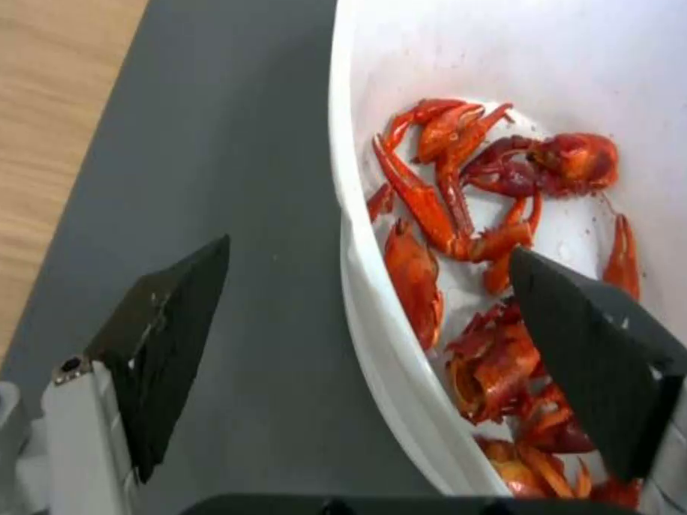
How much is the distance from the mat at (227,138) to the shells at (460,174), in mm? Number only.
Answer:
130
Estimate the distance between the camera and the shells at (460,174). Measure in mm. Number only.
Answer:
206
need distance the point at (337,130) to the point at (502,59)
Measure in mm. Number only.
Answer:
158
I'm trying to figure out if the point at (373,409) or the point at (188,22) is closer to the camera. Which?
Answer:
point at (373,409)
